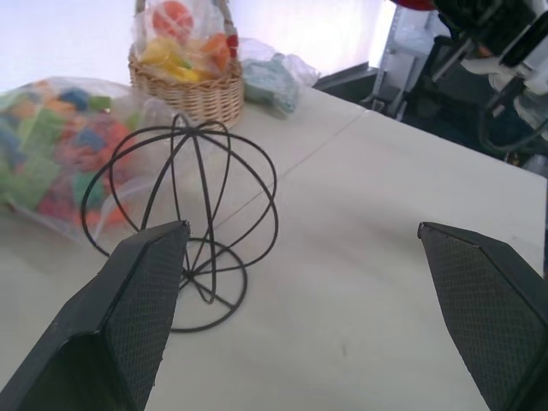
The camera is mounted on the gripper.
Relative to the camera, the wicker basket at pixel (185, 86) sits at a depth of 21.5 in.
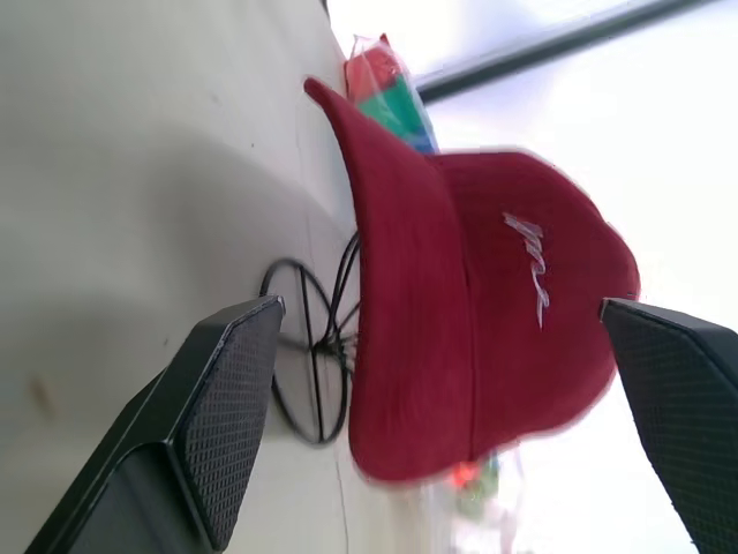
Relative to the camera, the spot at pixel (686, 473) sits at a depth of 2.8 in.
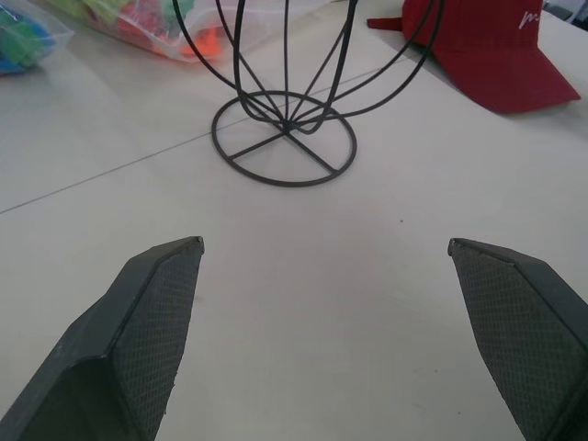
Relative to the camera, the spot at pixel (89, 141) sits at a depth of 11.6 in.
